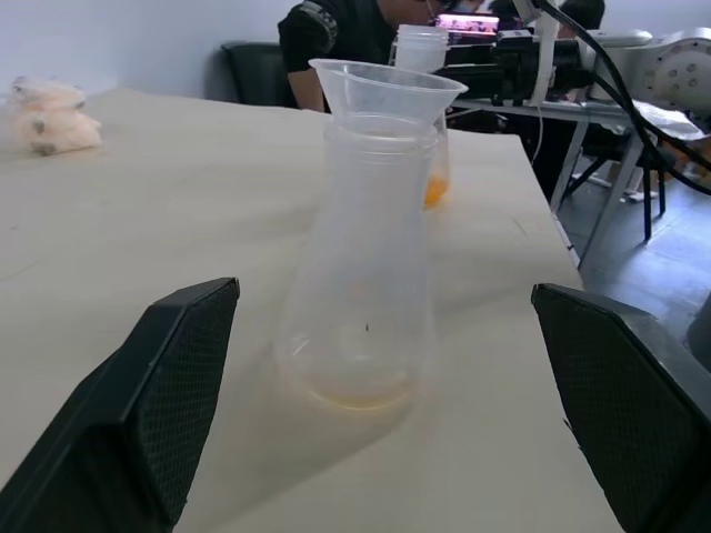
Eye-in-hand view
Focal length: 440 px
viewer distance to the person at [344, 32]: 88.2 cm
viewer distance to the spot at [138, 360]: 6.3 cm
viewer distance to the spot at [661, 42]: 31.6 cm
